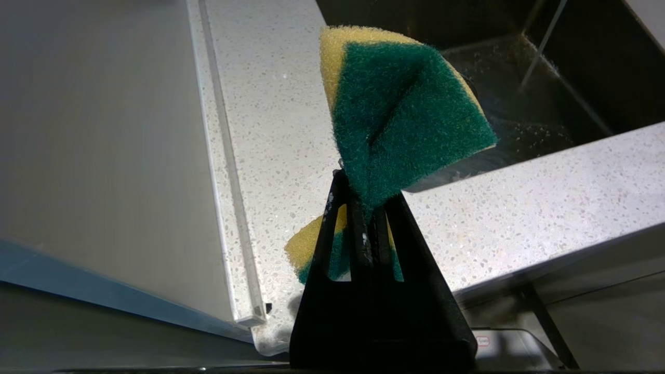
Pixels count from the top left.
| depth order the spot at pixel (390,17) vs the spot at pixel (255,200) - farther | The spot at pixel (390,17). |
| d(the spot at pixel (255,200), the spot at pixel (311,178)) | 62 millimeters. |
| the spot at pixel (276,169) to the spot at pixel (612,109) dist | 632 millimeters. |
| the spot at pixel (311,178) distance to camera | 357 millimeters. |
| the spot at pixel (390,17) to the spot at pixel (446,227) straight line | 481 millimeters. |
